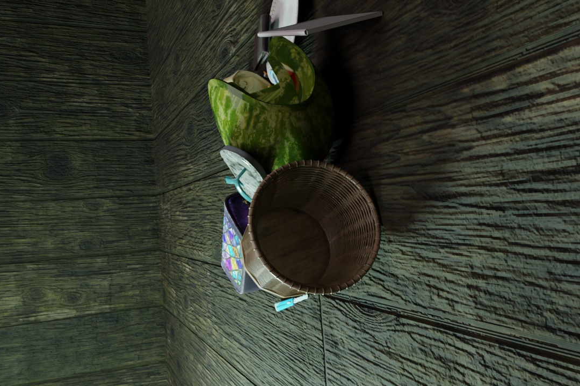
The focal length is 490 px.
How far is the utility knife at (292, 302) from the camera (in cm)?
118.0
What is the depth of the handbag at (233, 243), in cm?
124.5
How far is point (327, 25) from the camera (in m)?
0.866
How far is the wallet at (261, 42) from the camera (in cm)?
120.9
